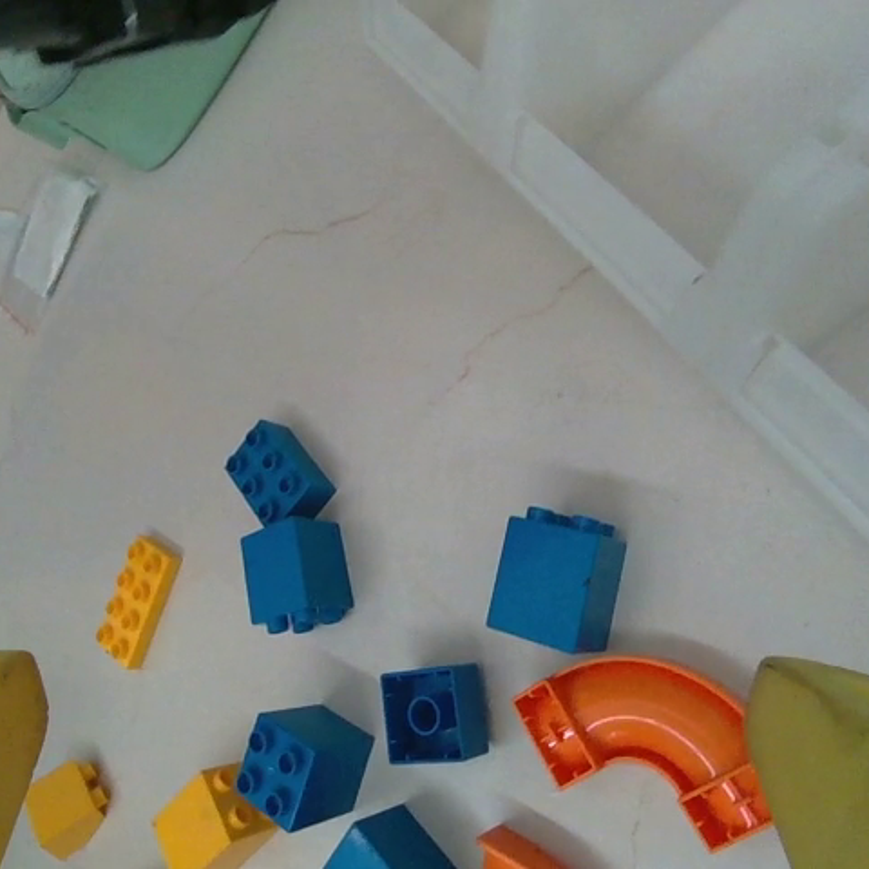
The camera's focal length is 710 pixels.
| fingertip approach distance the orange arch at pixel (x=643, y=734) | 8.8 cm. |
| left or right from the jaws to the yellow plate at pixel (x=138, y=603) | Left. |
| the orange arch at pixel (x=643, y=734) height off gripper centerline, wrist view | Down 11.1 cm. |
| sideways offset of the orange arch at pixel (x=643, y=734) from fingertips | Right 7.9 cm. |
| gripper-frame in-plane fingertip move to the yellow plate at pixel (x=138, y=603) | Left 13.3 cm, down 17.4 cm. |
